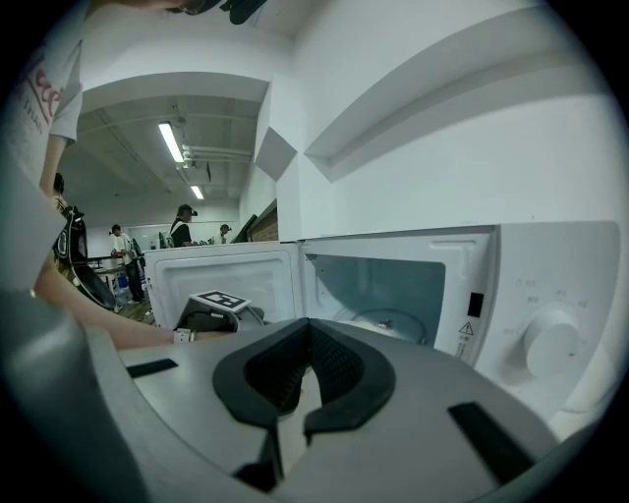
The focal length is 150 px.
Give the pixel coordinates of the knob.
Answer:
[549, 344]

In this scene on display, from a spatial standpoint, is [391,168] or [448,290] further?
[391,168]

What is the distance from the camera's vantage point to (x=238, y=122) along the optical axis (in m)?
1.98

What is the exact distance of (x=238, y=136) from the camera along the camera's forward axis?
2.32m

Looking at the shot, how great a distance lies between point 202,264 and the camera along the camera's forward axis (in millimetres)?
265

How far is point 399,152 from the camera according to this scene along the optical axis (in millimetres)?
430

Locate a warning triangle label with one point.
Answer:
[468, 331]

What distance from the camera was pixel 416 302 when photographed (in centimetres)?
35.1

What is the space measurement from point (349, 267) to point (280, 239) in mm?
673

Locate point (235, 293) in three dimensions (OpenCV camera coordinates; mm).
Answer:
(-174, 100, 304)

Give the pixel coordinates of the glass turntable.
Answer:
[388,323]

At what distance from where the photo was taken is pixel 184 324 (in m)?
0.14

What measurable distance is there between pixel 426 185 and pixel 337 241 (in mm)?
384

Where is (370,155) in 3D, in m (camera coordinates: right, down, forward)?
(0.239, -0.390, 0.541)

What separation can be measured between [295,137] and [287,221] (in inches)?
18.91

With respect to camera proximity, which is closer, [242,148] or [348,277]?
[348,277]

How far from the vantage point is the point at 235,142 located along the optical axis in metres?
2.50

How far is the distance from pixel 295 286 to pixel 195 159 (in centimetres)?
360.6

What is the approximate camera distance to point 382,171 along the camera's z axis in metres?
0.50
